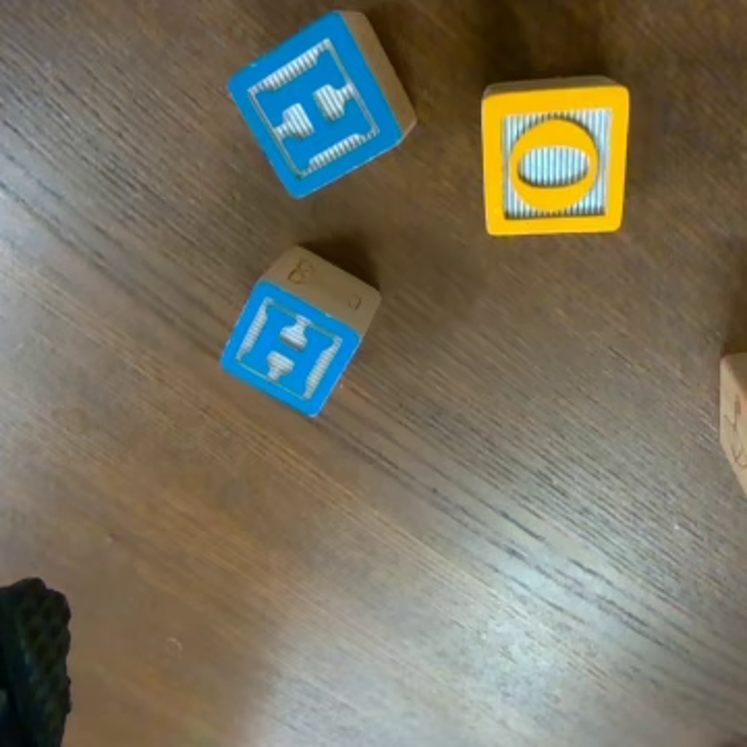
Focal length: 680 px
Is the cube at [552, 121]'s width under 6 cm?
Yes.
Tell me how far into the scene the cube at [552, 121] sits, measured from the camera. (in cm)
~14.0 cm.
